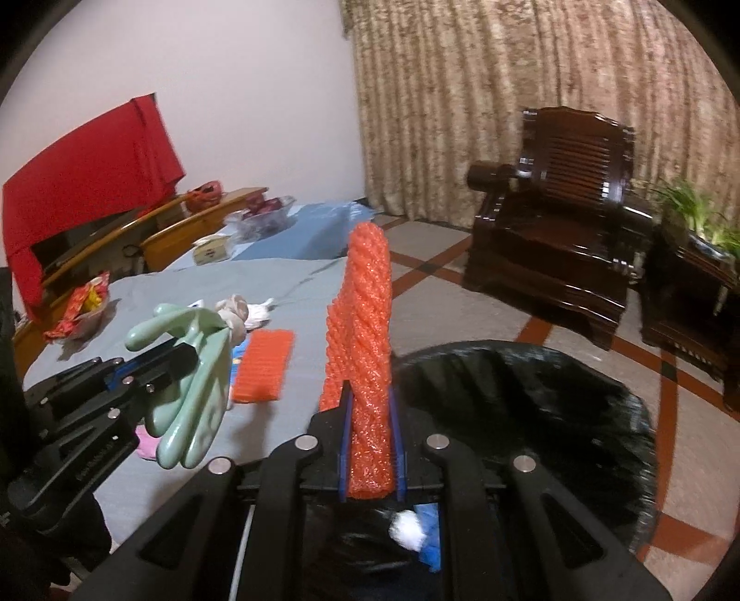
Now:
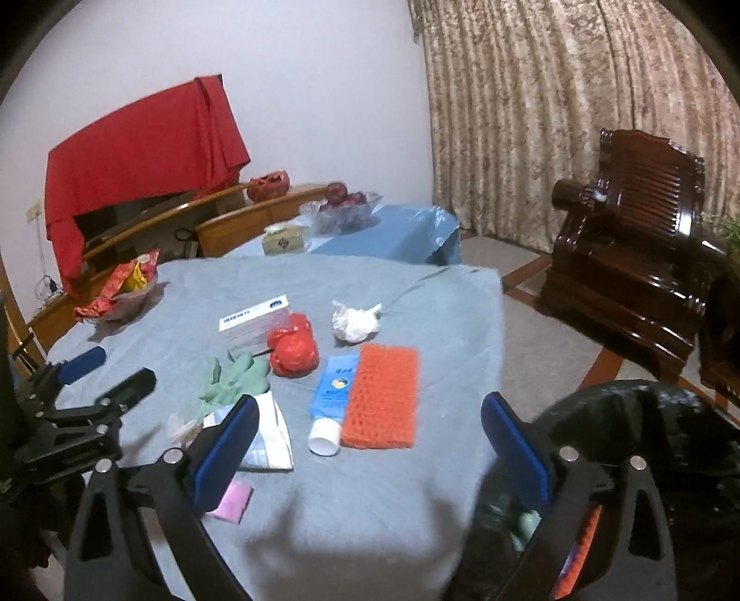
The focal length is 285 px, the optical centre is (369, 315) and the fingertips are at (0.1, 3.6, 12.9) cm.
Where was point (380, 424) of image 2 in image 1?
[257, 385]
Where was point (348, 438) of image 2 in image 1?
[236, 395]
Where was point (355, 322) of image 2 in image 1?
[252, 314]
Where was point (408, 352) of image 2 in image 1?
[287, 334]
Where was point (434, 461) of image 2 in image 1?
[290, 408]
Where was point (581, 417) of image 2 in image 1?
[415, 374]
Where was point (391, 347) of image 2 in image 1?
[274, 331]
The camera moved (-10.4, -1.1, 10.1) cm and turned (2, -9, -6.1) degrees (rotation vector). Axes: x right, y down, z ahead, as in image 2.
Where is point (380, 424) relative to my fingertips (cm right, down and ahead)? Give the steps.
In image 1: (257, 385)
Lens distortion: too large to triangulate
Depth ≈ 23.9 cm
Right of the camera ≈ 0.9 cm
Down from the camera ≈ 9.7 cm
Offset = (right, down, depth) − fingertips = (0.9, 9.7, 23.9) − (0.1, 3.6, 12.9) = (0.8, 6.1, 11.0) cm
Is that point where the fingertips would close? no
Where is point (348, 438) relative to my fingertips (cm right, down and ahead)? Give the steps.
In image 1: (236, 395)
Lens distortion: too large to triangulate
Depth ≈ 23.1 cm
Right of the camera ≈ -1.9 cm
Down from the camera ≈ 10.7 cm
Offset = (right, down, depth) − fingertips = (-1.9, 10.7, 23.1) − (0.1, 3.6, 12.9) = (-2.0, 7.1, 10.2) cm
Is that point where the fingertips would close? no
